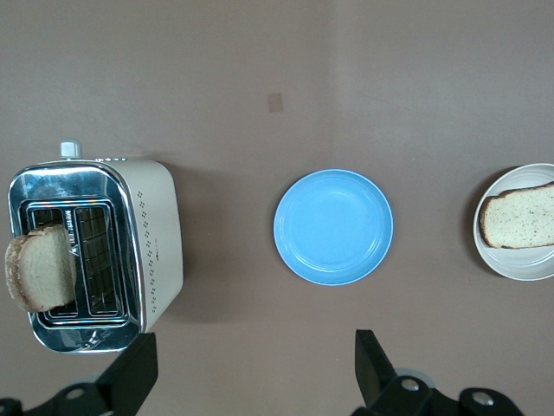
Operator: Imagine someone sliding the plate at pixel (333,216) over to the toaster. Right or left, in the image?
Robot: left
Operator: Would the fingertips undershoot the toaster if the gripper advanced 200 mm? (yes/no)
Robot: Yes.
